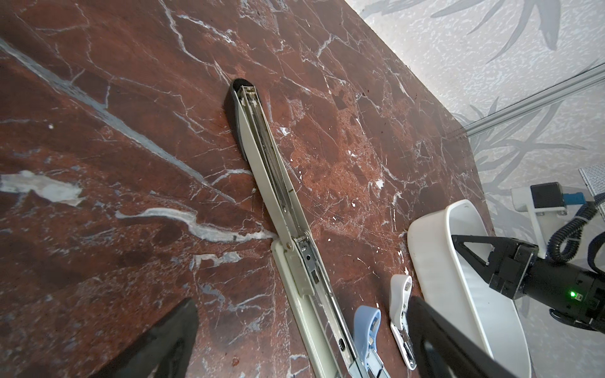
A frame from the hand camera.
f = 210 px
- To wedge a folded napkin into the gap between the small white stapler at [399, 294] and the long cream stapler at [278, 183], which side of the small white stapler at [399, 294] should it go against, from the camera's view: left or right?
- left
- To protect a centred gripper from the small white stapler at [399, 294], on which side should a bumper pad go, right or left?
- right
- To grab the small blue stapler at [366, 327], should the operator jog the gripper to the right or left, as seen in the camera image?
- right
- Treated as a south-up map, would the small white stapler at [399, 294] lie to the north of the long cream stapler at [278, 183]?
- yes
